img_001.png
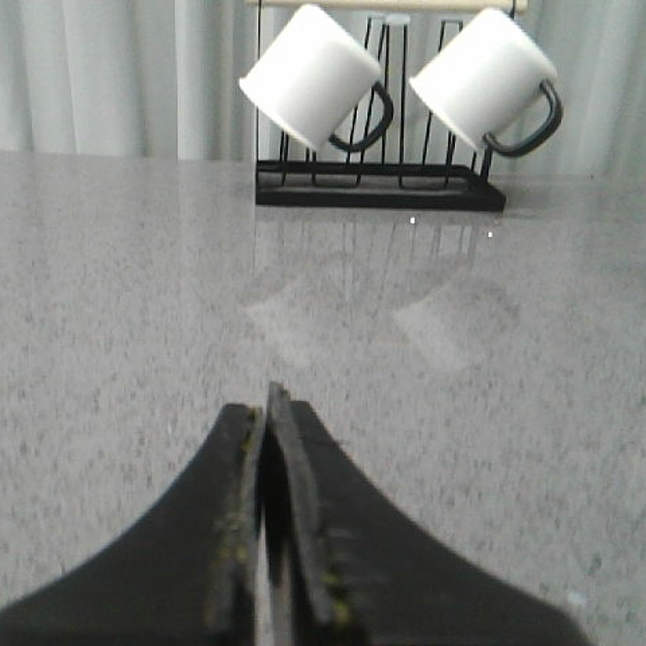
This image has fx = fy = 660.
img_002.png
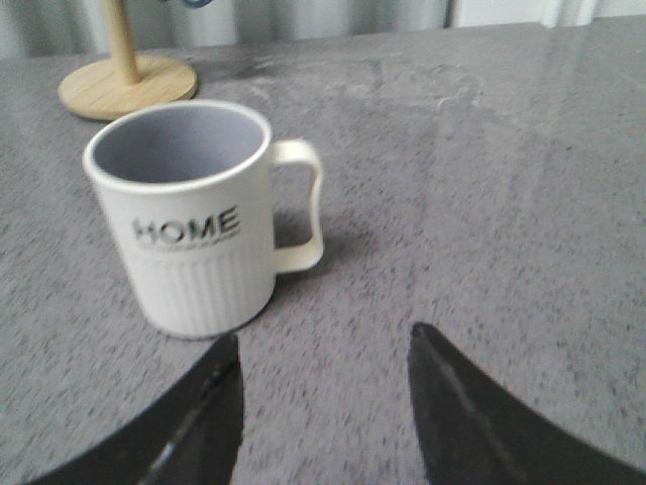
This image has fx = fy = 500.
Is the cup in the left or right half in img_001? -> Right
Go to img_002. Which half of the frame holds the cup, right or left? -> Left
